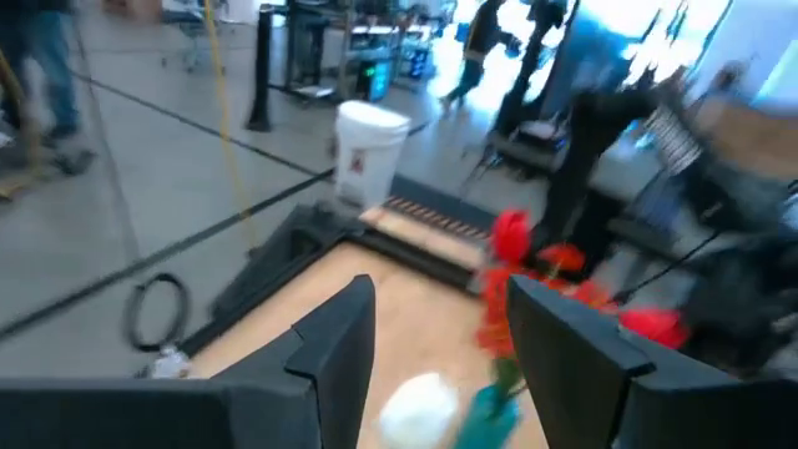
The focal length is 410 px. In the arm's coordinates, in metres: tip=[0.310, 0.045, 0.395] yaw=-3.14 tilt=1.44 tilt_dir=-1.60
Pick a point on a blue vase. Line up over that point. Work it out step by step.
Blue vase: at (489, 425)
Going straight down, the gripper lands: below the picture
Error right in the picture ≈ 0.148 m
Error up in the picture ≈ 0.196 m
Picture right, in the arm's axes = (cos(yaw), sin(yaw)) = (cos(-3.14), sin(-3.14)) = (-1.000, -0.002)
Picture up, in the arm's axes = (-sin(yaw), cos(yaw)) = (0.002, -1.000)
Move = error right × picture right + error up × picture up = 0.148 × (-1.000, -0.002) + 0.196 × (0.002, -1.000) = (-0.148, -0.196) m
New position = tip + move = (0.310, 0.045) + (-0.148, -0.196) = (0.162, -0.151) m
Distance to move = √((-0.148)² + (-0.196)²) = 0.246 m
Lined up before moving (within 0.02 m)? 0.246 ≥ 0.02, so no
